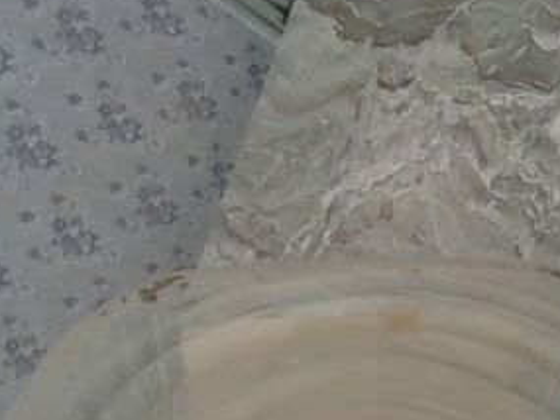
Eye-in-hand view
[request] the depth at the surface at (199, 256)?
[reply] 31.6 inches
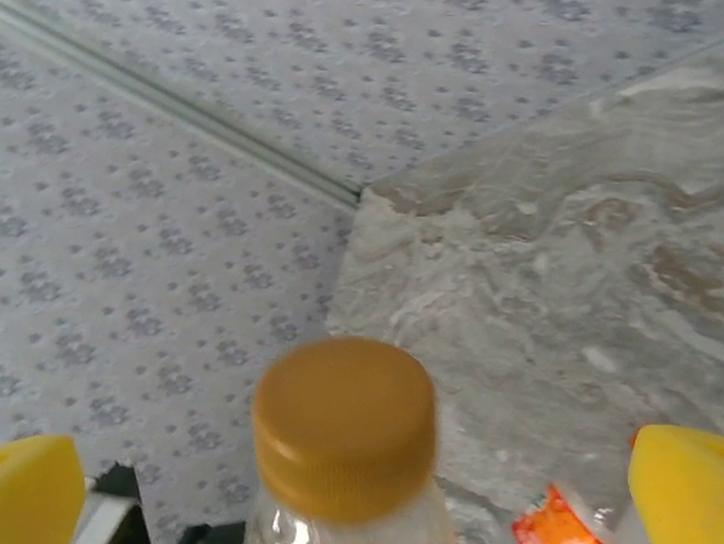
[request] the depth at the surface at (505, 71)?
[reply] 22.1 inches
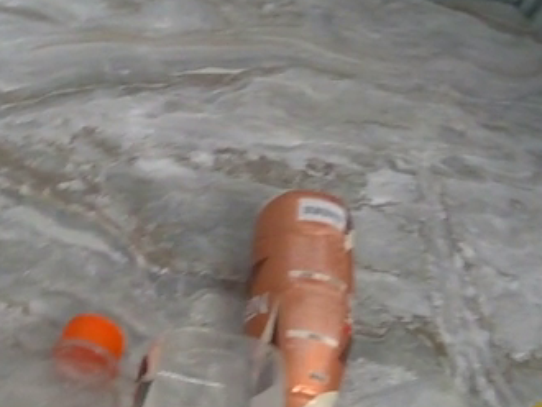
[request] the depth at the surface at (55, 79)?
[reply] 16.5 inches
